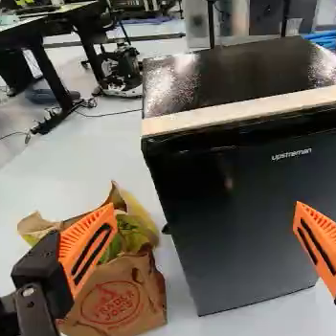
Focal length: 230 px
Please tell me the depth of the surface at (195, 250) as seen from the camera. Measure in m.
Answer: 0.520 m
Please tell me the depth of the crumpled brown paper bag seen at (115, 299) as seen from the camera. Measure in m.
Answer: 0.760 m
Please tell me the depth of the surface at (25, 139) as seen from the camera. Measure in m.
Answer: 1.992 m
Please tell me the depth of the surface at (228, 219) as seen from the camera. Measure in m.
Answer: 0.450 m
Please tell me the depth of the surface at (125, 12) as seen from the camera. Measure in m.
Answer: 5.040 m
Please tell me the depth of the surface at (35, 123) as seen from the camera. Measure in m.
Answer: 2.211 m
